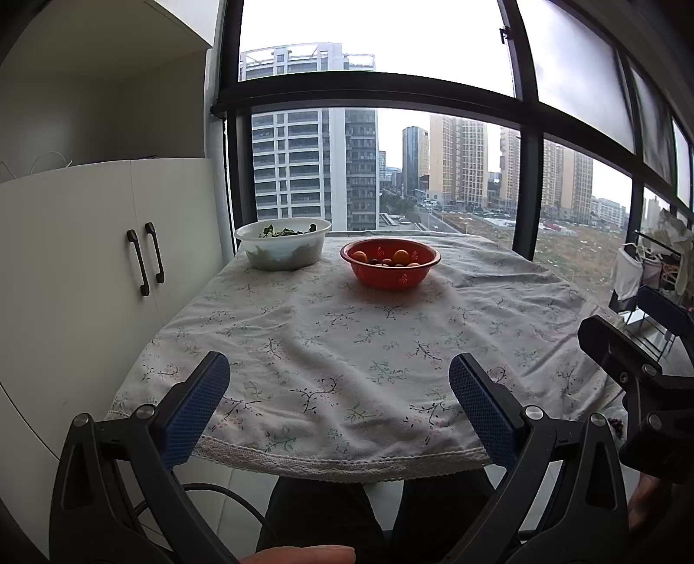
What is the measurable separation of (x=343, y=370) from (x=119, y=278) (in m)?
0.390

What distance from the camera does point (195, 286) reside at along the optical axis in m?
0.626

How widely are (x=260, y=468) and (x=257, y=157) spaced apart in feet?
3.046

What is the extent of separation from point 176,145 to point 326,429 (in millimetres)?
830

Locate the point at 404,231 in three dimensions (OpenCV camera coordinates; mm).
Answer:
(234, -170, 922)

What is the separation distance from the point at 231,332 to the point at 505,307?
47.8 cm

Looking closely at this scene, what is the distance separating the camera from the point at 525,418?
6.3 centimetres

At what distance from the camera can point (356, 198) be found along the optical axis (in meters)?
0.961

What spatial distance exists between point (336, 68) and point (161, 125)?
0.615 m

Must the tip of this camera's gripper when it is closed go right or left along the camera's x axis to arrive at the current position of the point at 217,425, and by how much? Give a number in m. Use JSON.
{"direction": "left", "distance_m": 0.114}

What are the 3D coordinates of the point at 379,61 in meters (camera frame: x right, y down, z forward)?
(0.146, -0.777, 0.719)

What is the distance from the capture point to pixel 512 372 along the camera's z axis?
27.9 cm

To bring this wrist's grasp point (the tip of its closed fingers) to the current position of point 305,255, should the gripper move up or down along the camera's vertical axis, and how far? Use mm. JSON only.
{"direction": "up", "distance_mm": 86}

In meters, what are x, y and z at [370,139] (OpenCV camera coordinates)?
(0.113, -0.502, 0.867)

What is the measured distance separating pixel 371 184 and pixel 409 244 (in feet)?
1.517

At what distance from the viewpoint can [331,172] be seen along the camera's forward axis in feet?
2.993

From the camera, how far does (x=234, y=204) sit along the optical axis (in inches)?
31.74

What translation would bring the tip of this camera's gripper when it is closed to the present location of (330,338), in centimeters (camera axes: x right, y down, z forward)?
(-1.1, 4.4, 22.0)

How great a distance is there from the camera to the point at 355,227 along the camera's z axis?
3.298 ft

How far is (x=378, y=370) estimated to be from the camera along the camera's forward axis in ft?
0.948

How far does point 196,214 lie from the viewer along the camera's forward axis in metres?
0.625

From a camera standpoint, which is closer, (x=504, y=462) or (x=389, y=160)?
(x=504, y=462)

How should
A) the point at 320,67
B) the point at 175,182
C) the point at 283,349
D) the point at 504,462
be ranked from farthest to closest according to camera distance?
the point at 320,67 > the point at 175,182 > the point at 283,349 > the point at 504,462

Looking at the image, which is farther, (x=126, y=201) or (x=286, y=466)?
(x=126, y=201)

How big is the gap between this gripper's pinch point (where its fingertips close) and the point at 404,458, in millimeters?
134

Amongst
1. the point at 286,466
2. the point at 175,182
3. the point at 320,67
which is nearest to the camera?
the point at 286,466

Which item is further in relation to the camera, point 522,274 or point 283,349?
point 522,274
